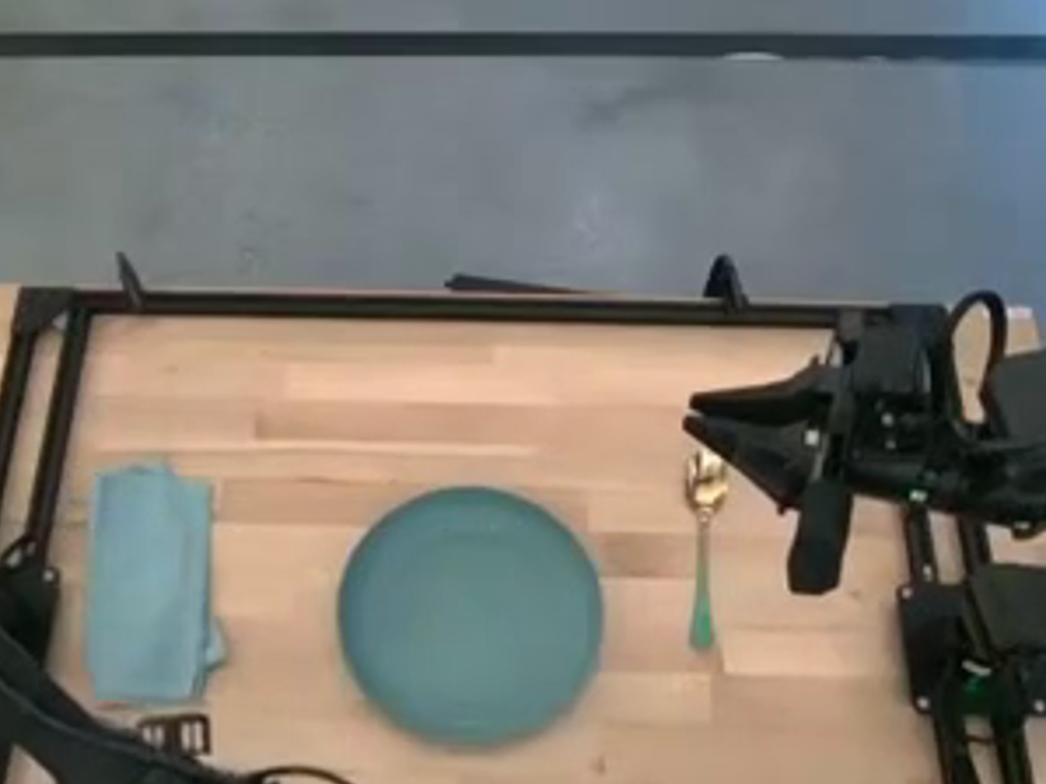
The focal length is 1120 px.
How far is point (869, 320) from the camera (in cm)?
68.1
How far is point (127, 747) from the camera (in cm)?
66.5
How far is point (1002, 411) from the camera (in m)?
0.569
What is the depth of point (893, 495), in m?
0.641
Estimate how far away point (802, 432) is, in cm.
63.0
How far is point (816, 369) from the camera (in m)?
0.658
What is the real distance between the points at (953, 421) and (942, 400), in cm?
1.6
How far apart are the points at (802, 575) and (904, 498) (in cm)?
8.1
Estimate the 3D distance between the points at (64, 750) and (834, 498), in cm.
46.2
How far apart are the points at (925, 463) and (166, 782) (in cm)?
47.8
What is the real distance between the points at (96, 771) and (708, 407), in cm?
42.8
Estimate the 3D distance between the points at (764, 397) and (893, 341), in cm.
9.1
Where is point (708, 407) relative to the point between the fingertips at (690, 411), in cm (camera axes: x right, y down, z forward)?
1.2, -0.3, 0.5
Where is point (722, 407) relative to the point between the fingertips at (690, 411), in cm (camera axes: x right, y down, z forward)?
2.0, -0.2, 0.2
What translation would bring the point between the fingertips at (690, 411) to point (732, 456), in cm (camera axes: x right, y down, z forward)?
2.3, 2.8, -1.2
